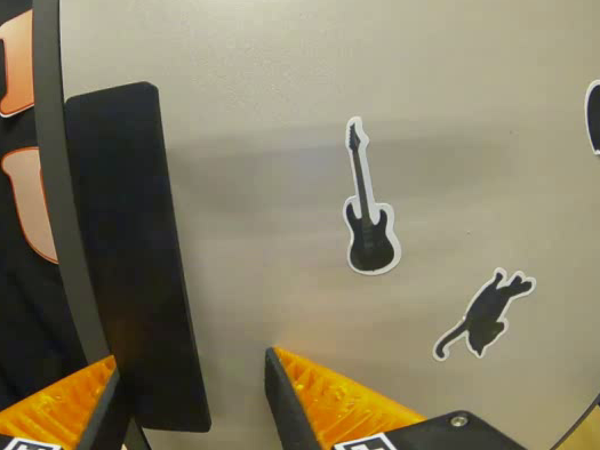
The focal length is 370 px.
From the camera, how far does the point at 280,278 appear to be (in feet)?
0.433

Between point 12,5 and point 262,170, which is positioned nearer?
point 262,170

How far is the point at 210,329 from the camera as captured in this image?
0.136 meters

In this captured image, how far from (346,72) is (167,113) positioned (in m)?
0.064

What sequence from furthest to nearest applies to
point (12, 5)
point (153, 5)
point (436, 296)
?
point (12, 5), point (436, 296), point (153, 5)

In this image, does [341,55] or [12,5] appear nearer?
[341,55]

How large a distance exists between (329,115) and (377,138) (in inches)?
0.73

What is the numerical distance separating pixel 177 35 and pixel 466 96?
0.351 feet

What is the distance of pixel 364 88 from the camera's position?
0.119 metres

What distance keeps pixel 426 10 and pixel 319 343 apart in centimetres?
14.9

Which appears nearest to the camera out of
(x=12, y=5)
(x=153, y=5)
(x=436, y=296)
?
(x=153, y=5)

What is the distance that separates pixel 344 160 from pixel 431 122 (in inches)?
1.41

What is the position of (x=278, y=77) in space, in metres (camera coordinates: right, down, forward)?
(-0.005, -0.056, 0.116)

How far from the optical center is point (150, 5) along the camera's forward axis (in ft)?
0.350

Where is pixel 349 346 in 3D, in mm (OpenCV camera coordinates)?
(21, 54, 140)

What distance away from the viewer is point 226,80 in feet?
0.379

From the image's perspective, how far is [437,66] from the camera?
0.387ft

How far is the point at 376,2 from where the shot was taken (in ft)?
0.367

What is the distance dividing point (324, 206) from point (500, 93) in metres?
0.086

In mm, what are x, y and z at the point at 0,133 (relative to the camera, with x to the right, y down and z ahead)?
(-592, -212, 556)

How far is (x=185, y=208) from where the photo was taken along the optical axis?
12.5cm

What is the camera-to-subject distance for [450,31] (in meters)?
0.115
